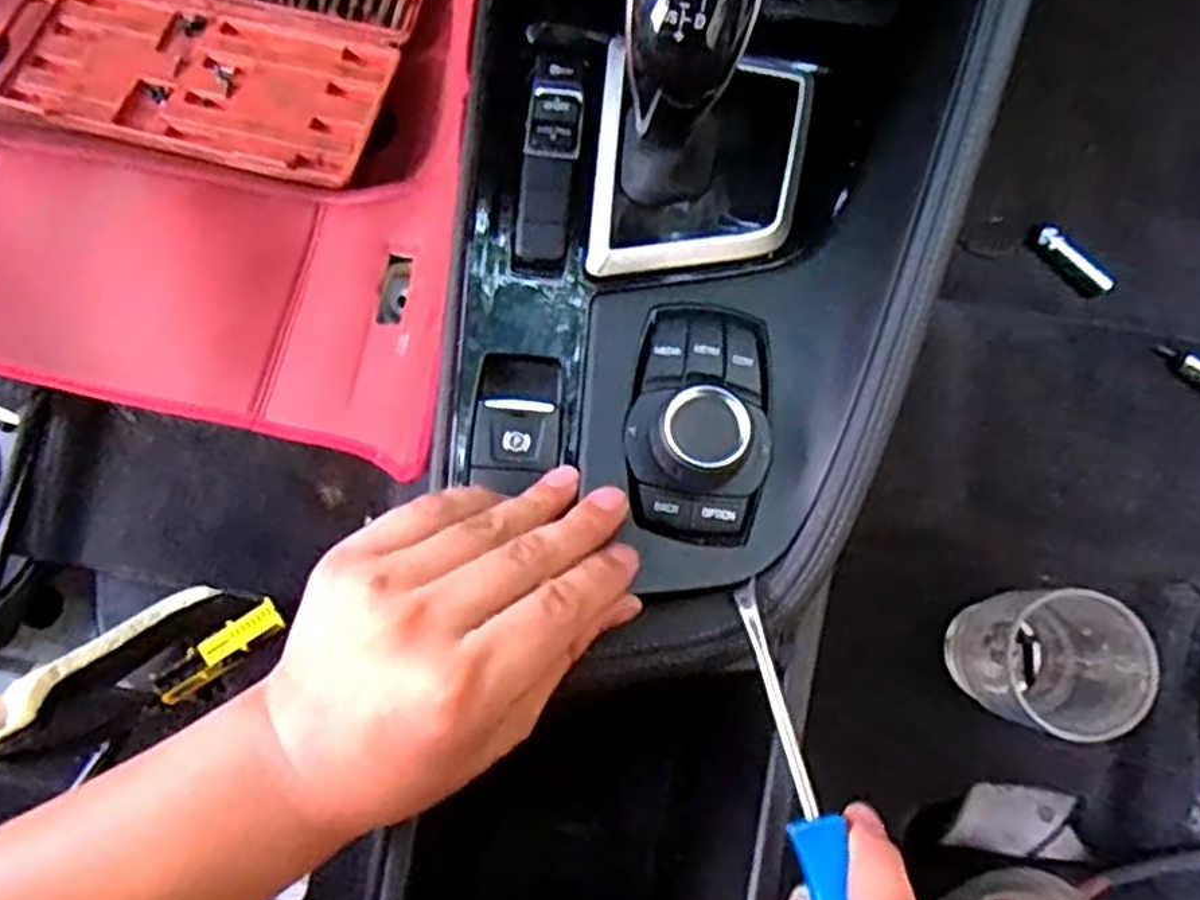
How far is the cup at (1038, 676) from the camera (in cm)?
56.5
